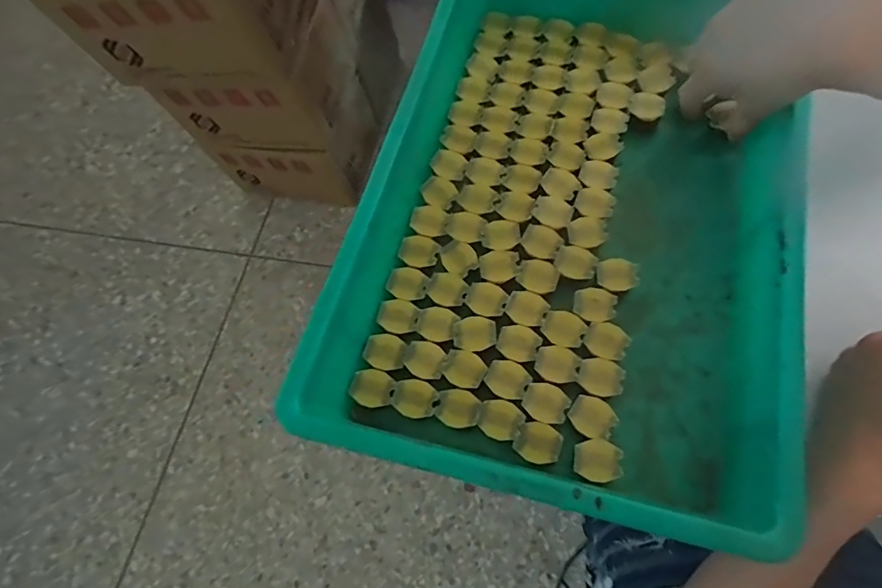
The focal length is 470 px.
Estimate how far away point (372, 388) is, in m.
0.322
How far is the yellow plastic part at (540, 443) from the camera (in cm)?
30.5
